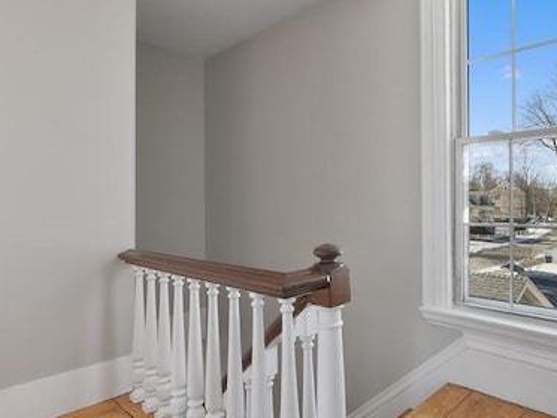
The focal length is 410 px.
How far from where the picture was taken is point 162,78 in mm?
3619

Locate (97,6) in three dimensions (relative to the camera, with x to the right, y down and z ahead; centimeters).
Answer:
(-86, -99, 218)

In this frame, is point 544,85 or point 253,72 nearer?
point 544,85

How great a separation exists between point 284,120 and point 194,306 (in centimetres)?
180

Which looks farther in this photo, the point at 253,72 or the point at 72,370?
the point at 253,72

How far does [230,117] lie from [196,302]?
221 centimetres

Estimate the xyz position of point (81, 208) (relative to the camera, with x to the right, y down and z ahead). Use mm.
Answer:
(-905, -3, 2122)

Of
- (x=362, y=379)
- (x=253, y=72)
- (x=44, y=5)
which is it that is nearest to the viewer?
(x=44, y=5)

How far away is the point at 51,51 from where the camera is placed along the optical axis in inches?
80.8

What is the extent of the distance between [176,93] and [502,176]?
2.82 meters

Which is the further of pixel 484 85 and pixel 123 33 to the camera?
pixel 123 33

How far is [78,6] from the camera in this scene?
213 centimetres

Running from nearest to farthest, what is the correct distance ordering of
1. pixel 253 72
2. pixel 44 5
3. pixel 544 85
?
1. pixel 544 85
2. pixel 44 5
3. pixel 253 72

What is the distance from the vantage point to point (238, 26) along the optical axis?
3125mm

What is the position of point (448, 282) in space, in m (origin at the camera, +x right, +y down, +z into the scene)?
(0.87, 0.37, 1.95)

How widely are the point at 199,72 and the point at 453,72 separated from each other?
2506 millimetres

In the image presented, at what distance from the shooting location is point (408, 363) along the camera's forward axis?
2.14m

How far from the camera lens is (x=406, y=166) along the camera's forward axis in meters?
2.15

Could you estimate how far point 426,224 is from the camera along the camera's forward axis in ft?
6.61

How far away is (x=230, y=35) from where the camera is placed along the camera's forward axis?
329 cm

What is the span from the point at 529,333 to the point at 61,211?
217 centimetres

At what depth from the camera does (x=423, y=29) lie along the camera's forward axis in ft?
6.63

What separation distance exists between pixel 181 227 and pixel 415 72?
7.90 ft
